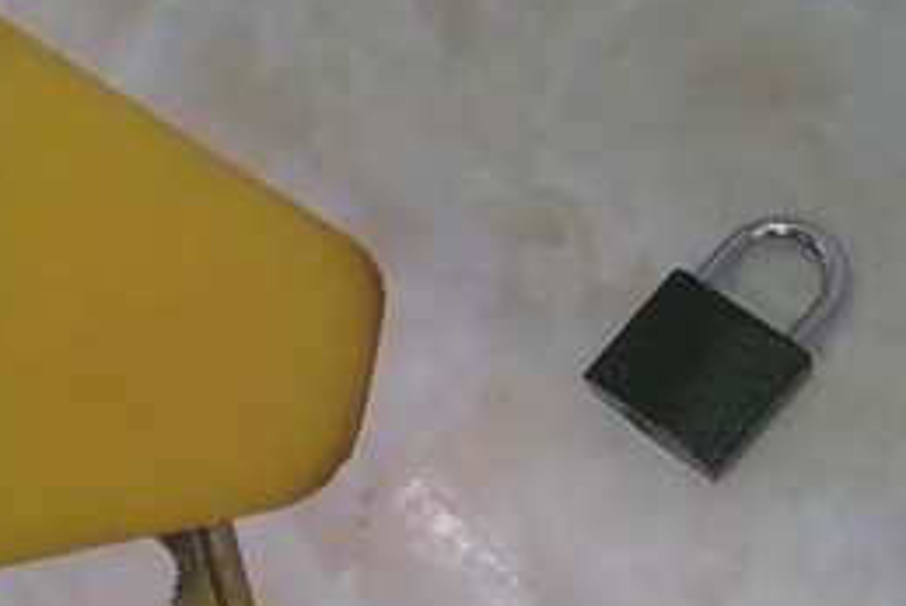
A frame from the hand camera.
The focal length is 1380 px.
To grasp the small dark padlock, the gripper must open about 3.1 centimeters.
